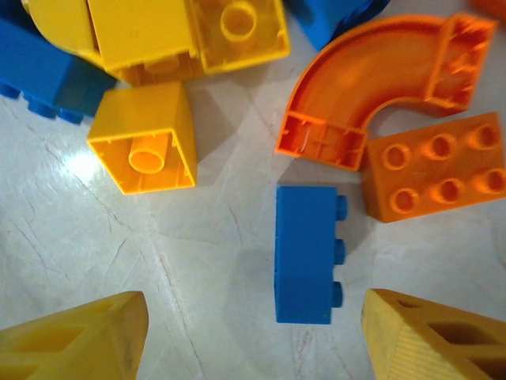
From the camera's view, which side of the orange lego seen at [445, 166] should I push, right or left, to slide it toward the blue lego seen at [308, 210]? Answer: right
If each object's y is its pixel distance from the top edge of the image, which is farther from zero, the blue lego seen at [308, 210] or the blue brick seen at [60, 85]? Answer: the blue lego
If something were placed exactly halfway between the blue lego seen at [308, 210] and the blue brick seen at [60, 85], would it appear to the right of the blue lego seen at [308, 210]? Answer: no
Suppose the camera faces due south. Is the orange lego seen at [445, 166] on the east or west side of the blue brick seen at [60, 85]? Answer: west
